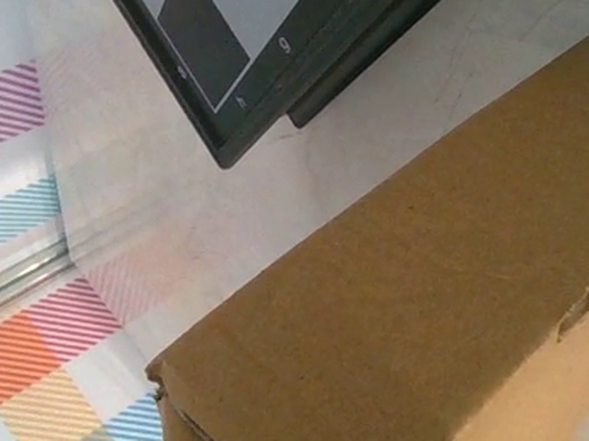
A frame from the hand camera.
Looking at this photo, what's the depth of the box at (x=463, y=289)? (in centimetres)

I'd say 10.4 centimeters.

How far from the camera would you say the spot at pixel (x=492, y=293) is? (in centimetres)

The spot at pixel (x=492, y=293) sits about 10.4 centimeters away.

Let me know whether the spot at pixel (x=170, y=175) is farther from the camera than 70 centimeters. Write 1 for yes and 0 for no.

0

